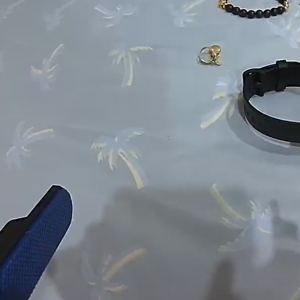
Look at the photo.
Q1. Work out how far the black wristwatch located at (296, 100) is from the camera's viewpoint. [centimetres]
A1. 21.5 centimetres

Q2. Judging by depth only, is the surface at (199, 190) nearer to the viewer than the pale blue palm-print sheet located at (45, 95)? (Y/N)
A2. Y

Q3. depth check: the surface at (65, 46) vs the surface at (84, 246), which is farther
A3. The surface at (65, 46)

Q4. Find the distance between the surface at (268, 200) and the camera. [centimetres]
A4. 18.8 centimetres

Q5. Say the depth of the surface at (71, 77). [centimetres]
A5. 27.7 centimetres

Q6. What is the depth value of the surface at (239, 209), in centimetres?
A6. 18.9 centimetres

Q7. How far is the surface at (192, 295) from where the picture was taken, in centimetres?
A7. 17.2 centimetres

